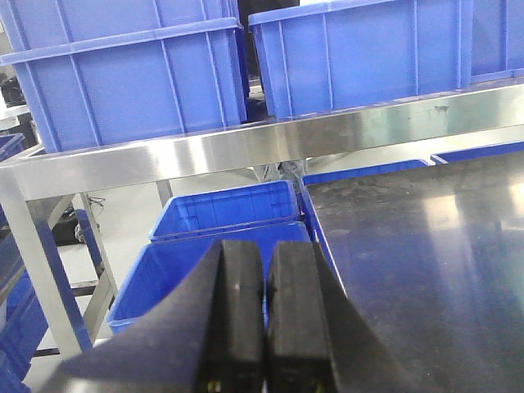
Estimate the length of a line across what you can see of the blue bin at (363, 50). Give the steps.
Physical span ≈ 32.1 cm
Edges: (260, 66), (470, 34)
Span in pixels = √((470 − 260)² + (66 − 34)²) = 212 px
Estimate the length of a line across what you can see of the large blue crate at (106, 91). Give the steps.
Physical span ≈ 31.8 cm
Edges: (30, 104), (240, 70)
Span in pixels = √((240 − 30)² + (104 − 70)²) = 213 px
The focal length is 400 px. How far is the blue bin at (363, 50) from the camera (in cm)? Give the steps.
Distance = focal length × physical span ÷ span in pixels = 400 × 32.1 ÷ 212 = 60.6 cm
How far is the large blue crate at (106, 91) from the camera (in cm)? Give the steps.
Distance = focal length × physical span ÷ span in pixels = 400 × 31.8 ÷ 213 = 59.7 cm
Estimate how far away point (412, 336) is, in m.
0.30
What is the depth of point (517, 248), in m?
0.39
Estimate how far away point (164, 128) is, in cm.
63.2
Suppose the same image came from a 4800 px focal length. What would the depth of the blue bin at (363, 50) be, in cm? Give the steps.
Distance = focal length × physical span ÷ span in pixels = 4800 × 32.1 ÷ 212 = 726.8 cm
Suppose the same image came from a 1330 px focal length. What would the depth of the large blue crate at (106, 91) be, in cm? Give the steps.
Distance = focal length × physical span ÷ span in pixels = 1330 × 31.8 ÷ 213 = 198.6 cm
